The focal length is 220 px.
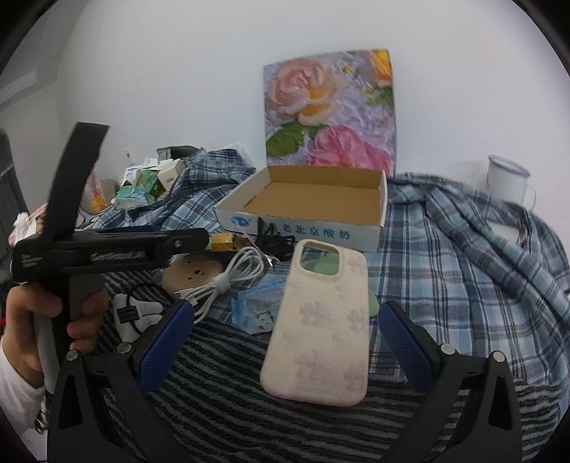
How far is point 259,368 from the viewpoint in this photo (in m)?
0.146

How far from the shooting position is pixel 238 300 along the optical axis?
190 millimetres

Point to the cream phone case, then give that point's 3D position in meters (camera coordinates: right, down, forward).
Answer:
[322, 331], at (0.028, 0.067, 0.144)

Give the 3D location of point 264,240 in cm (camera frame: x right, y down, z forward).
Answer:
(-2.2, 0.3, 25.2)

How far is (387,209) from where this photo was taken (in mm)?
330

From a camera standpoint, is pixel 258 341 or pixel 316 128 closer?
pixel 258 341

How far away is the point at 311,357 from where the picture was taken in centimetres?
12.9

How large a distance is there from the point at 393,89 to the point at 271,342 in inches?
19.56

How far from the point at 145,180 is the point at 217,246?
0.404 metres

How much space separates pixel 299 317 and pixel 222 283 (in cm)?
9.9

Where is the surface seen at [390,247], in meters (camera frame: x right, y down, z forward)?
(0.134, 0.013, 0.253)

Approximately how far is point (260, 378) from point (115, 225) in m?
0.479

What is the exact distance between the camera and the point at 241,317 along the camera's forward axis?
0.573ft

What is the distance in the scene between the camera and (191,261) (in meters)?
0.260

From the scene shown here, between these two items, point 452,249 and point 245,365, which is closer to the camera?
point 245,365

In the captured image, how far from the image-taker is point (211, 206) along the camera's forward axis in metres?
0.408

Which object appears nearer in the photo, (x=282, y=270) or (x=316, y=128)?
(x=282, y=270)

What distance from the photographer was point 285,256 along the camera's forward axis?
0.271 m
